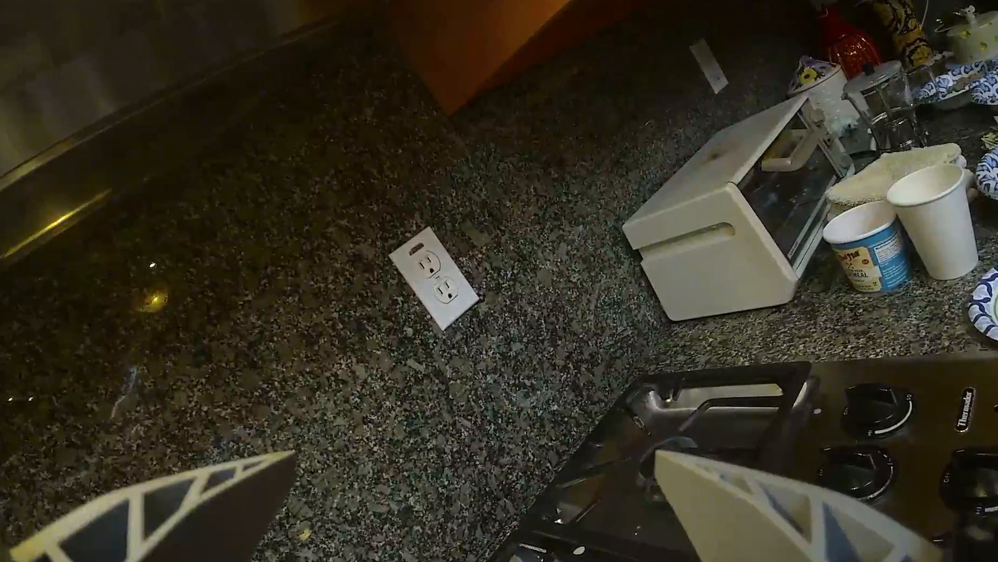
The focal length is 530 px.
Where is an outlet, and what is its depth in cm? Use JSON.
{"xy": [423, 261], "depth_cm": 64.4}
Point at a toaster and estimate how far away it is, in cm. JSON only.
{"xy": [726, 239], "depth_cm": 68.8}
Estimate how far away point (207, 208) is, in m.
0.53
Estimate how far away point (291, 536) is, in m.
0.53
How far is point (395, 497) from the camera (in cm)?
58.7
